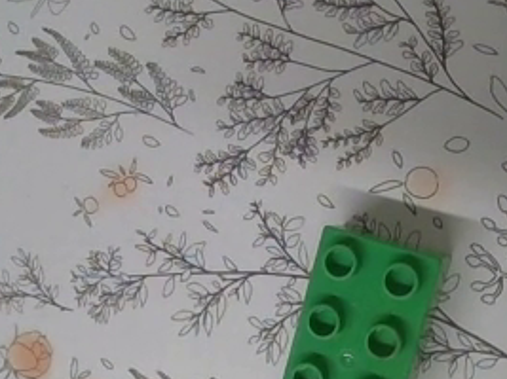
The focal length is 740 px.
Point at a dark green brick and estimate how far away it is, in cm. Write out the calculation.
Position in the image: (357, 353)
Endpoints: (293, 343), (414, 375)
Size in the image = sqrt((414 - 293)**2 + (375 - 343)**2) = 125 px
True size ~ 3.2 cm
Depth = focal length * true size / size in the image = 740 * 3.2 / 125 = 18.9 cm
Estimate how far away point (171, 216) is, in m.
0.235
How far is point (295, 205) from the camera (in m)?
0.219
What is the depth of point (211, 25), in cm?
23.1
